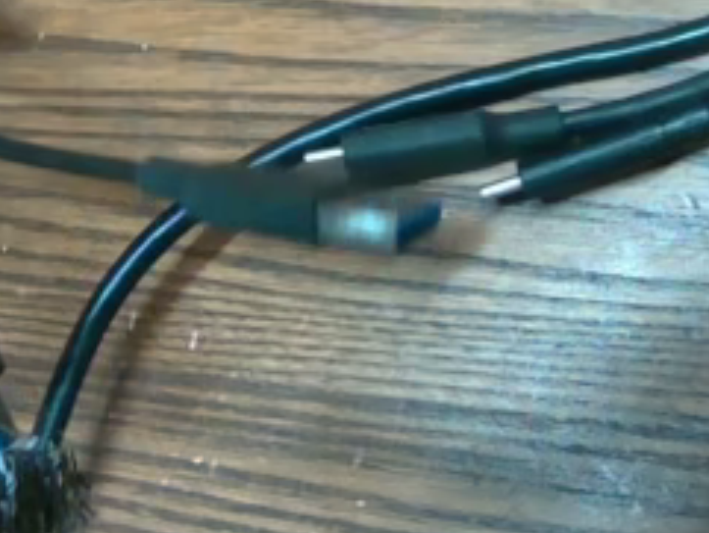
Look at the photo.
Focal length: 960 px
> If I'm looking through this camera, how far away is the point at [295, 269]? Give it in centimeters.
The camera is 16.4 centimeters from the point at [295, 269].
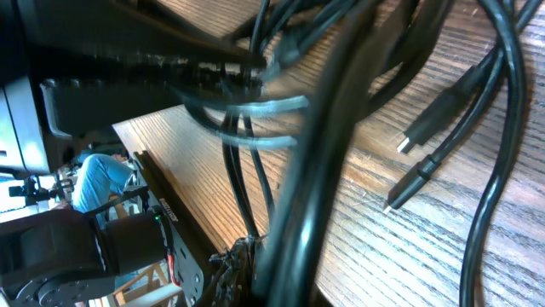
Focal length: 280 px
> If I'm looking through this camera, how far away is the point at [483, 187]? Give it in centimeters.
The camera is 11.0 centimeters from the point at [483, 187].
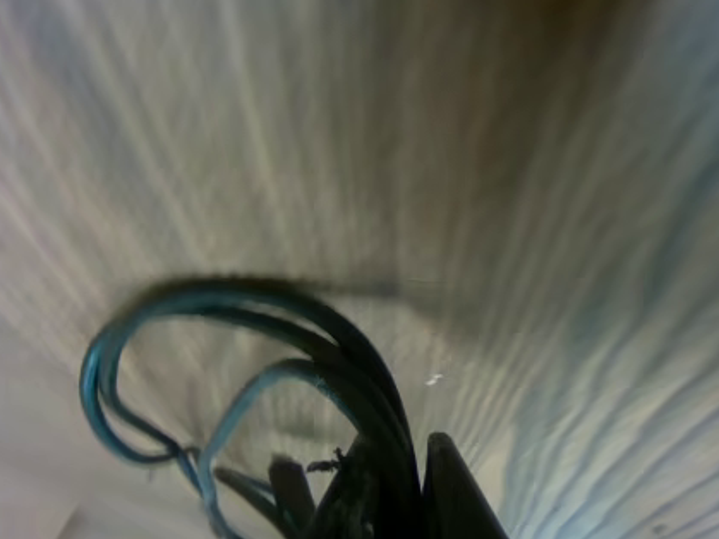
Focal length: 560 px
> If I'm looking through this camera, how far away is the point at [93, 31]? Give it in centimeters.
The camera is 7.9 centimeters from the point at [93, 31].
